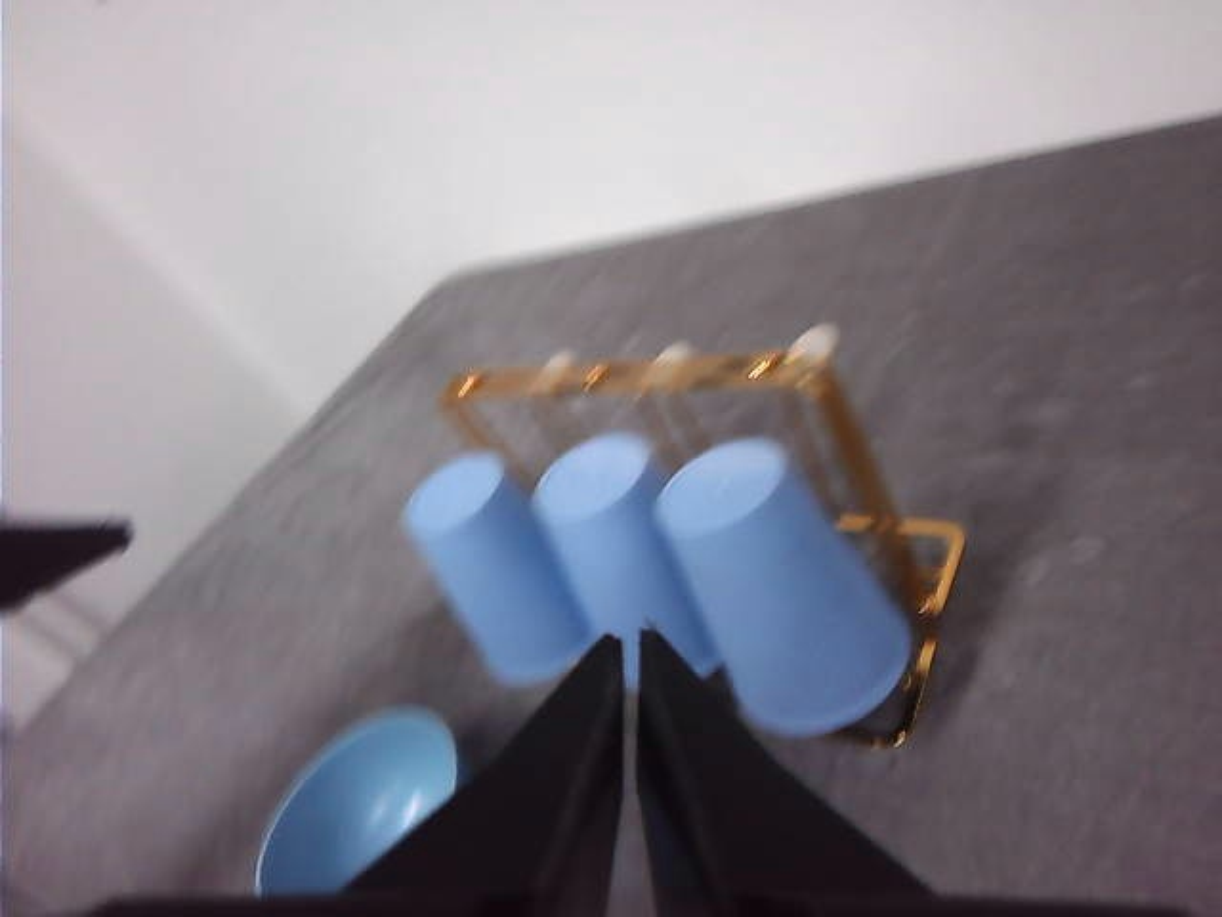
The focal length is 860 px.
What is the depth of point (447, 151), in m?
0.94
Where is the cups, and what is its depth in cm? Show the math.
Pixel: (783, 583)
Opposite edges: (715, 447), (852, 722)
Apparent span = √((852 - 715)² + (722 - 447)²) = 307 px
Physical span ≈ 12.5 cm
Distance = focal length · physical span / apparent span = 860 · 12.5 / 307 = 35.0 cm
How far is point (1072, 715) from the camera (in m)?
0.36
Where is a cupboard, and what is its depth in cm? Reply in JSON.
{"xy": [930, 575], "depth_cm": 44.0}
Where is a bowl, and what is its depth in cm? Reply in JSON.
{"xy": [365, 812], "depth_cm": 48.3}
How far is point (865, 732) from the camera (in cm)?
39.7
